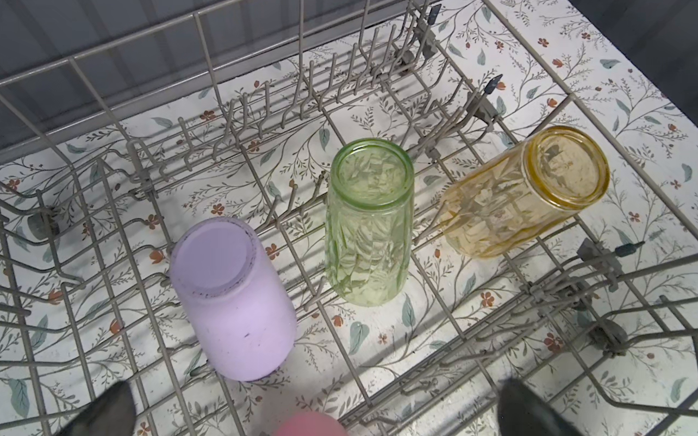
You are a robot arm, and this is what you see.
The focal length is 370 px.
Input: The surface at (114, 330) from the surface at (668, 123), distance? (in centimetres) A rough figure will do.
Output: about 75cm
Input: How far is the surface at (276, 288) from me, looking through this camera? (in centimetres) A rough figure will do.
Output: about 28cm
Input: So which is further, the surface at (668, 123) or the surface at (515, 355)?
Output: the surface at (668, 123)
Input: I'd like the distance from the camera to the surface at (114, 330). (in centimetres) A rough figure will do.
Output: about 36cm
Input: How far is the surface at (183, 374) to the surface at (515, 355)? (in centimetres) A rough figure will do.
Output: about 34cm
